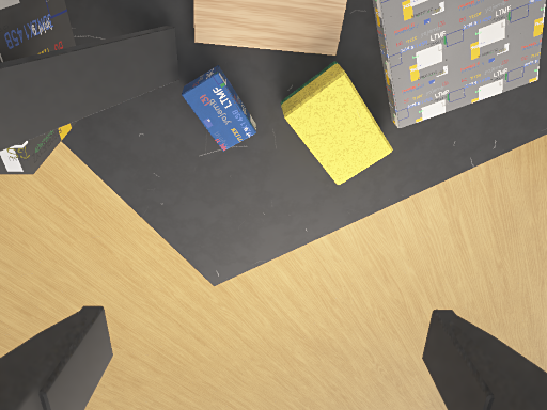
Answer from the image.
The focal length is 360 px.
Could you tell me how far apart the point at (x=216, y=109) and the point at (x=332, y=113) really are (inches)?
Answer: 4 inches
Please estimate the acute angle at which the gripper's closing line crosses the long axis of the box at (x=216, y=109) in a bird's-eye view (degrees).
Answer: 60 deg
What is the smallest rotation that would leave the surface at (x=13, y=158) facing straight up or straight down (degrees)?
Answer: 0 deg
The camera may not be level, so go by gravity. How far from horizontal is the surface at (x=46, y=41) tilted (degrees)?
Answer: 90 deg
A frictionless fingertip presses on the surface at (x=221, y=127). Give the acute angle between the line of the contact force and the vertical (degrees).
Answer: 0 deg
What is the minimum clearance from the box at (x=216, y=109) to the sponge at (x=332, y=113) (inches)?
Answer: 1 inch
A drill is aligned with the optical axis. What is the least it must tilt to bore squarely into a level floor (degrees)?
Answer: 37 deg
